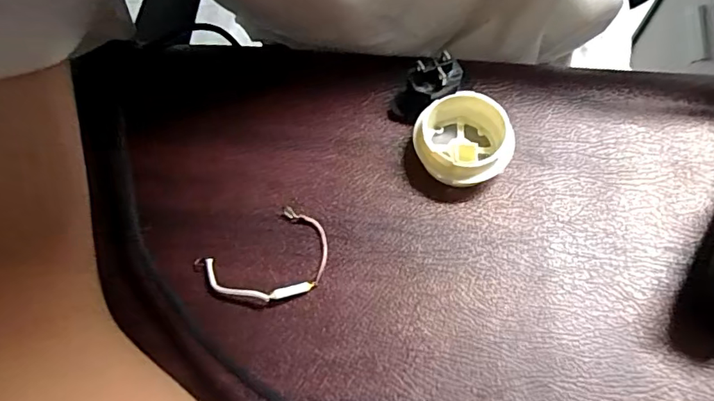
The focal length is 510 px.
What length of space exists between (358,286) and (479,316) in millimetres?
56

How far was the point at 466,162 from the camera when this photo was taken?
233 mm

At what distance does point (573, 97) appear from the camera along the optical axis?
0.274 metres

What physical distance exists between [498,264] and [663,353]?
0.077m

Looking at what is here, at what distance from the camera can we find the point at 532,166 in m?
0.258

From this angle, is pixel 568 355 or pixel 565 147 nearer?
pixel 568 355

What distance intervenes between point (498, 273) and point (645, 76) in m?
0.145

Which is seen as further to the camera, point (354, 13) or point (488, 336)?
point (354, 13)

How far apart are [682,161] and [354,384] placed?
195 mm

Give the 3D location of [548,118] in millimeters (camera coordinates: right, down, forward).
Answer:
(101, -43, 269)

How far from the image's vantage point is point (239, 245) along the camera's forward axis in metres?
0.247

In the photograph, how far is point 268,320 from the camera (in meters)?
0.232

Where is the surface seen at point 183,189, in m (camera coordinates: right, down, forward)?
(-0.086, -0.005, 0.253)

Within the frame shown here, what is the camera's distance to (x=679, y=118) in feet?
0.871

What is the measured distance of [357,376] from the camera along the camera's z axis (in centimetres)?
21.9

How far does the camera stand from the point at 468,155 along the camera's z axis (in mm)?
234

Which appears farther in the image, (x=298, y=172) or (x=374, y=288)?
(x=298, y=172)

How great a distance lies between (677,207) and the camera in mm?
245

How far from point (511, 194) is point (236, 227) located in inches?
5.39

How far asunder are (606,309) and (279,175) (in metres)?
0.166

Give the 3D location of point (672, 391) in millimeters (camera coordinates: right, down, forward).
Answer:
(131, 79, 212)
